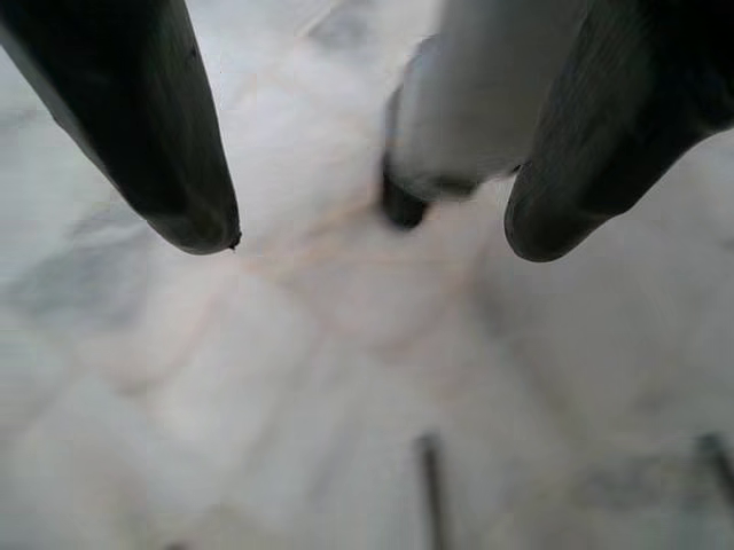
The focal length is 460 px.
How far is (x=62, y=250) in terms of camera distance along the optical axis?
0.580 metres

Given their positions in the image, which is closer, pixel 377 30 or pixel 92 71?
pixel 92 71

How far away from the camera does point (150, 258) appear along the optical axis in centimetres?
59.0

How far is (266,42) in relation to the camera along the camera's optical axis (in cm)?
61.1

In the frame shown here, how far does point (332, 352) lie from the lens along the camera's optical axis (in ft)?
1.991

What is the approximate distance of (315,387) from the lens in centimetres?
60.1

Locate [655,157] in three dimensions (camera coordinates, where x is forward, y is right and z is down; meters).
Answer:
(0.071, 0.045, -0.020)

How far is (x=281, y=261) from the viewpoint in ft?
1.990

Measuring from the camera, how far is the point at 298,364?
601mm

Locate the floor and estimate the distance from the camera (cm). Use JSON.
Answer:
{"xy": [287, 377], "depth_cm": 59.8}

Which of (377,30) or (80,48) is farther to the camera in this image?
(377,30)

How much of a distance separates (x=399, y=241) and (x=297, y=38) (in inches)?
12.09

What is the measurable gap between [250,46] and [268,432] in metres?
0.511

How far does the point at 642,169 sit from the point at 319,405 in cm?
56.7

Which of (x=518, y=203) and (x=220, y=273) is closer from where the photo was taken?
(x=518, y=203)

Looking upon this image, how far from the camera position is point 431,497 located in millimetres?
618

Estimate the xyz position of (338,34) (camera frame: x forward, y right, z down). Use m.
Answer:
(0.622, -0.037, -0.340)

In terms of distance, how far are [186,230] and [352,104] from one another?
583 mm
